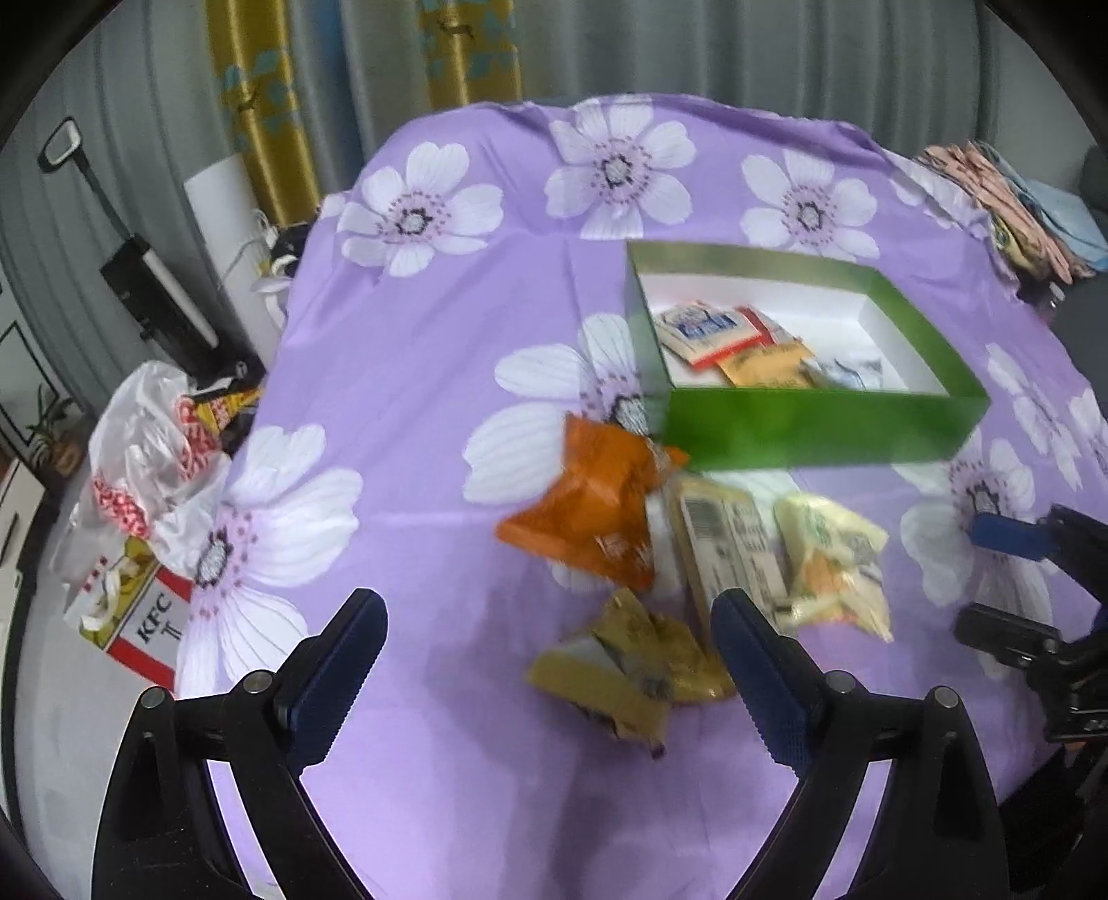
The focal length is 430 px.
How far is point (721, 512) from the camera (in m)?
0.206
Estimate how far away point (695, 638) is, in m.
0.187
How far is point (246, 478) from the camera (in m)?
0.269
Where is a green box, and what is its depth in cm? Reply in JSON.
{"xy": [725, 426], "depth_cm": 22.0}
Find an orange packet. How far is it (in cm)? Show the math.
Position in the image: (586, 523)
Edge pixels: (571, 566), (619, 428)
Span in pixels = √((619 - 571)² + (566 - 428)²) = 146 px
Actual span ≈ 7.4 cm
Depth = focal length × actual span / span in pixels = 430 × 7.4 / 146 = 21.8 cm
